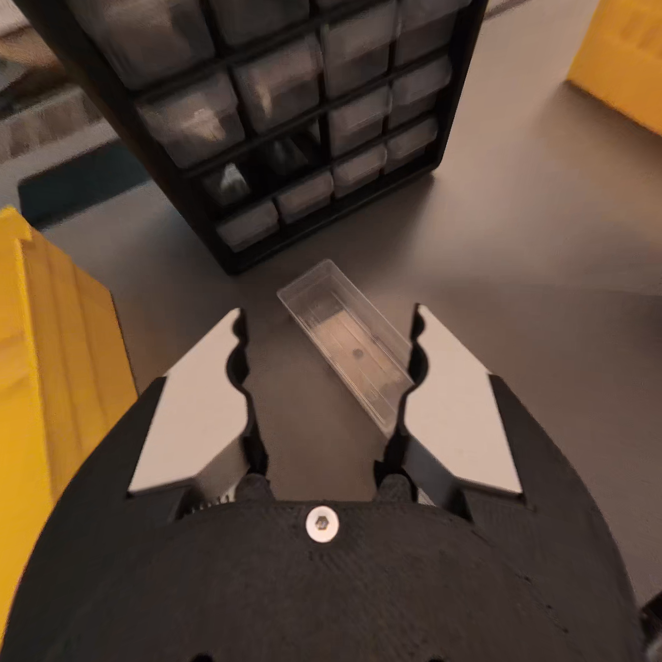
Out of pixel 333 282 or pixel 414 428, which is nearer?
pixel 414 428

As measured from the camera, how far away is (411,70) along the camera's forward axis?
0.218 metres

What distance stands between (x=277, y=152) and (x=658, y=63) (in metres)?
0.401

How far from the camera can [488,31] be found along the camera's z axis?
418 millimetres

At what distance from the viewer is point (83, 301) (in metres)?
0.244

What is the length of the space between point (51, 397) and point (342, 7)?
11.27 inches

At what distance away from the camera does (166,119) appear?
0.522 ft

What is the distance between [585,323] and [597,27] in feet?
1.132

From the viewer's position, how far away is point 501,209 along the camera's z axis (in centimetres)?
29.4

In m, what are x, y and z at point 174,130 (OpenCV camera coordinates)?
(-0.092, -0.117, 0.162)

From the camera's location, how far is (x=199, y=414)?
7.6 cm

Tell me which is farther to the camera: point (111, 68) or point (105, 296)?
point (105, 296)

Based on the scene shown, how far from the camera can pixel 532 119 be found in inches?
13.37

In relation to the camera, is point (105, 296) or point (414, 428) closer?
point (414, 428)

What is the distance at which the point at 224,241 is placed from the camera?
0.248 meters

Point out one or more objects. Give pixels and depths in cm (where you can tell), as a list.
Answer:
- black drawer cabinet [286,118]: 20.1 cm
- grey tabletop [519,250]: 27.2 cm
- clear plastic drawer [343,340]
- yellow bin [43,358]: 16.7 cm

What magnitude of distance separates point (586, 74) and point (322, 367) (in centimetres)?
47.5

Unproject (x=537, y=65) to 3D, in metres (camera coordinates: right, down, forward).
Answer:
(0.280, -0.361, 0.377)
